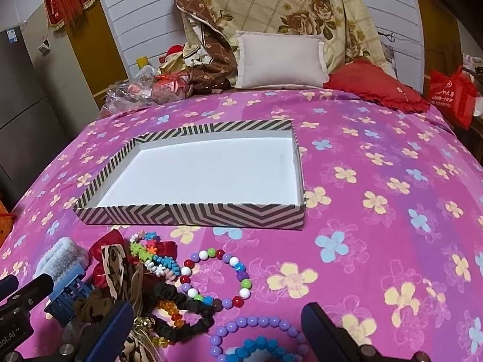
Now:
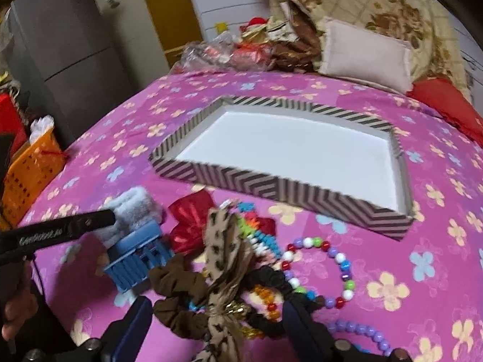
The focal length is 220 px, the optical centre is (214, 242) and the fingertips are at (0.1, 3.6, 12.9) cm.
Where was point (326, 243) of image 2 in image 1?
[219, 252]
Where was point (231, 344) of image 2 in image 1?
[143, 352]
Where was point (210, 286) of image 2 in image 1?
[114, 307]
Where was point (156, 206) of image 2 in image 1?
[82, 251]
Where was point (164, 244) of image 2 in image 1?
[87, 282]
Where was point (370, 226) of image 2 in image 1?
[264, 225]
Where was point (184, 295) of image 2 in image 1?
[101, 318]
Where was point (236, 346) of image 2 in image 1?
[149, 353]
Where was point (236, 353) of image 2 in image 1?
[149, 360]
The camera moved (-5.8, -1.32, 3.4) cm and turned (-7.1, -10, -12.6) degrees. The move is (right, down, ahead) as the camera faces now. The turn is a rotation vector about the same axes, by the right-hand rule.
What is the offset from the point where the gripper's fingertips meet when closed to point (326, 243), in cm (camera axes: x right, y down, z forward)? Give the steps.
Same point in image 1: (219, 252)
Lens distortion: too large to triangulate
Estimated depth ≈ 18.1 cm
Right of the camera ≈ 10.1 cm
Down from the camera ≈ 0.1 cm
Offset = (right, down, depth) - fingertips = (10.1, 0.1, 18.1) - (0.1, 3.6, 12.9) = (10.0, -3.5, 5.2) cm
Between the fingers? no
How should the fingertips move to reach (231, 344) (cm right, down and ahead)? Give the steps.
Same point in image 1: (143, 352)
Lens distortion: too large to triangulate
Estimated depth ≈ 14.2 cm
Right of the camera ≈ 1.2 cm
Down from the camera ≈ 7.1 cm
Offset = (right, down, depth) - fingertips = (1.2, 7.1, 14.2) - (0.1, 3.6, 12.9) = (1.1, 3.5, 1.3) cm
Between the fingers? no
